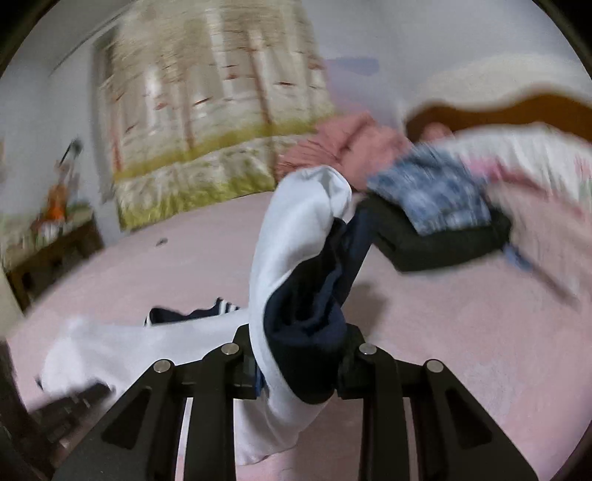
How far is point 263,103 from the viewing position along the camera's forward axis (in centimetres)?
112.1

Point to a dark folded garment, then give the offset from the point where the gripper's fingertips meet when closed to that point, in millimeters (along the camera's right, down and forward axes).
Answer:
(444,241), offset (237, -45, 175)

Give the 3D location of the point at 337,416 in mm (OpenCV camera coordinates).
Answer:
(40, 157, 164)

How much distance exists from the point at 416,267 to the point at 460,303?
0.096 m

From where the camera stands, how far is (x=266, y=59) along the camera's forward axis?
1.010 meters

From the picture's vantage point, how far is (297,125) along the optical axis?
3.926ft

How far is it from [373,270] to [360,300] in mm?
88

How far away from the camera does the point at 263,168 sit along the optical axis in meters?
1.222

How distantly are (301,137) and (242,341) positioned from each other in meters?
1.334

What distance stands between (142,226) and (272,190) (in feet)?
2.947

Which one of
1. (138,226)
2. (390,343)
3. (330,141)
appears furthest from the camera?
(138,226)

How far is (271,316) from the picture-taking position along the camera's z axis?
76mm

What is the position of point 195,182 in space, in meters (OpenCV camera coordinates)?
(-0.617, -0.400, 1.281)

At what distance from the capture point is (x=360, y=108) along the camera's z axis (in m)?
1.180

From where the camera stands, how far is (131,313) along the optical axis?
387 mm

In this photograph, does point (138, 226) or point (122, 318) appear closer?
point (122, 318)

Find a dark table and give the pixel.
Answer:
(48,252)

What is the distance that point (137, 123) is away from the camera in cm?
101.8

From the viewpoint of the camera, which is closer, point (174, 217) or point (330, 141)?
point (330, 141)

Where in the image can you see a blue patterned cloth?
(433, 192)
